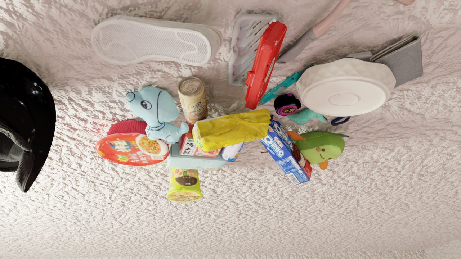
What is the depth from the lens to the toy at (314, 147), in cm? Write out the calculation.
Edges: (286, 132), (344, 141)
Real size parallel to the image plane: about 17.2 cm
Size in pixels = sqrt((344 - 286)^2 + (141 - 132)^2) = 59 px
Focal length: about 330 px
Depth = focal length * real size / size in pixels = 330 * 17.2 / 59 = 96.2 cm
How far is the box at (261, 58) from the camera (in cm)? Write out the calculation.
Edges: (276, 16), (245, 107)
Real size parallel to the image plane: about 18.9 cm
Size in pixels = sqrt((276 - 245)^2 + (107 - 16)^2) = 96 px
Depth = focal length * real size / size in pixels = 330 * 18.9 / 96 = 65.0 cm
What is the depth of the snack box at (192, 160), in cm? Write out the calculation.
Edges: (167, 157), (225, 161)
Real size parallel to the image plane: about 18.0 cm
Size in pixels = sqrt((225 - 167)^2 + (161 - 157)^2) = 58 px
Depth = focal length * real size / size in pixels = 330 * 18.0 / 58 = 102.4 cm
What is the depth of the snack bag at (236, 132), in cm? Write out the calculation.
Edges: (193, 138), (270, 122)
Real size parallel to the image plane: about 18.4 cm
Size in pixels = sqrt((270 - 193)^2 + (138 - 122)^2) = 79 px
Depth = focal length * real size / size in pixels = 330 * 18.4 / 79 = 76.9 cm
